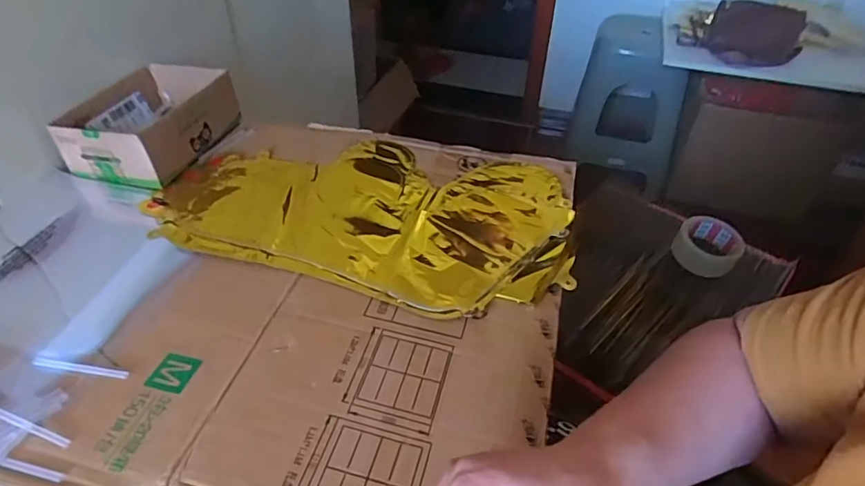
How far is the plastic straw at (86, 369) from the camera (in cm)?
42.3
